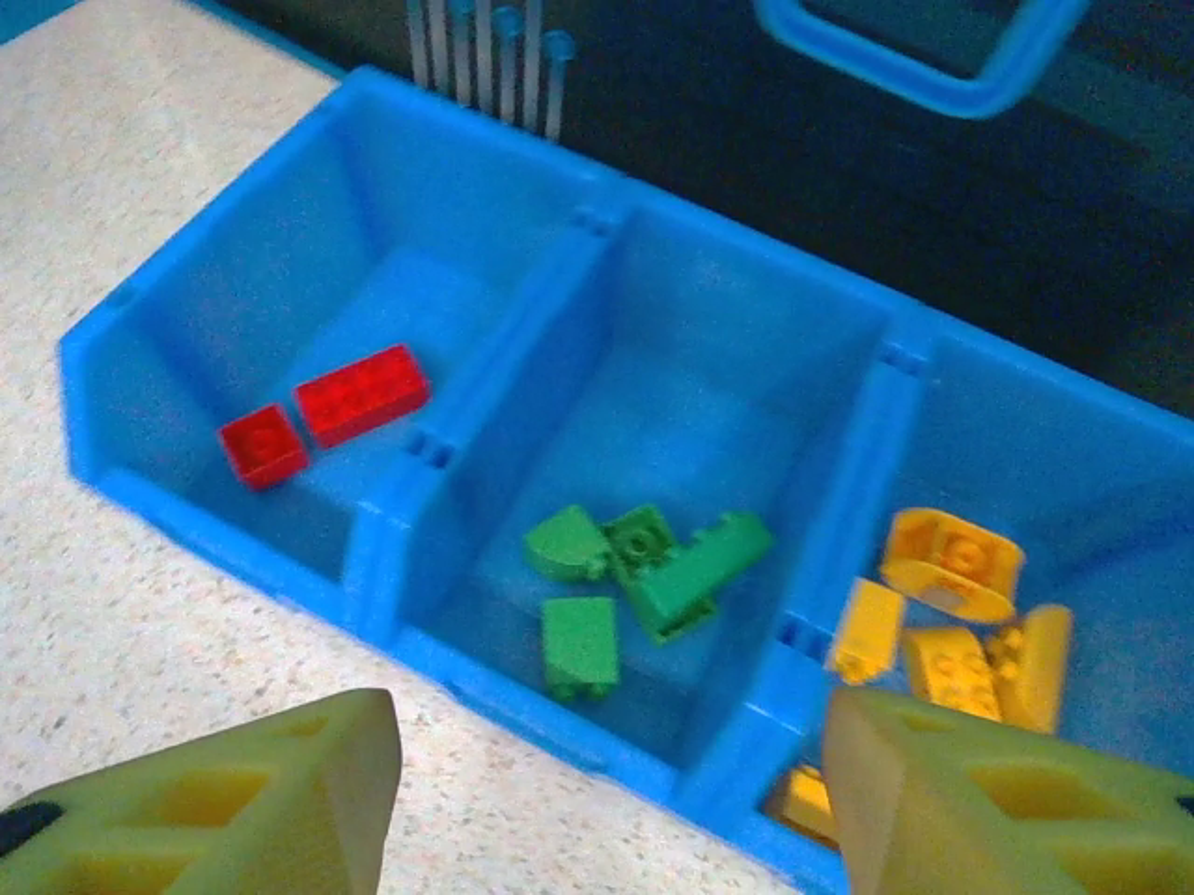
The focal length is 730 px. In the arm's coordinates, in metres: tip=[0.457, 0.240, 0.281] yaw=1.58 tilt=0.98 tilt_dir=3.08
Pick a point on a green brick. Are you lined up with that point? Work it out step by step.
Green brick: pixel (579, 623)
Where the gripper would land if it went straight down: (547, 826)
Error right in the picture ≈ 0.011 m
Error up in the picture ≈ 0.080 m
Picture right, in the arm's axes = (cos(yaw), sin(yaw)) = (cos(1.58), sin(1.58)) = (-0.009, 1.000)
Picture up, in the arm's axes = (-sin(yaw), cos(yaw)) = (-1.000, -0.009)
Move = error right × picture right + error up × picture up = 0.011 × (-0.009, 1.000) + 0.080 × (-1.000, -0.009) = (-0.080, 0.010) m
Target = tip + move = (0.457, 0.240) + (-0.080, 0.010) = (0.377, 0.250) m
Length of the move = √((-0.080)² + 0.010²) = 0.081 m
Lined up (within 0.02 m)? 0.081 ≥ 0.02, so no
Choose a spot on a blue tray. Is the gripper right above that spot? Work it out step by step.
Blue tray: pixel (624, 349)
Where the gripper would land if it went straight down: (547, 826)
Error right in the picture ≈ 0.037 m
Error up in the picture ≈ 0.249 m
Picture right, in the arm's axes = (cos(yaw), sin(yaw)) = (cos(1.58), sin(1.58)) = (-0.009, 1.000)
Picture up, in the arm's axes = (-sin(yaw), cos(yaw)) = (-1.000, -0.009)
Move = error right × picture right + error up × picture up = 0.037 × (-0.009, 1.000) + 0.249 × (-1.000, -0.009) = (-0.249, 0.035) m
Target = tip + move = (0.457, 0.240) + (-0.249, 0.035) = (0.208, 0.275) m
Length of the move = √((-0.249)² + 0.035²) = 0.251 m
Lined up (within 0.02 m)? 0.251 ≥ 0.02, so no
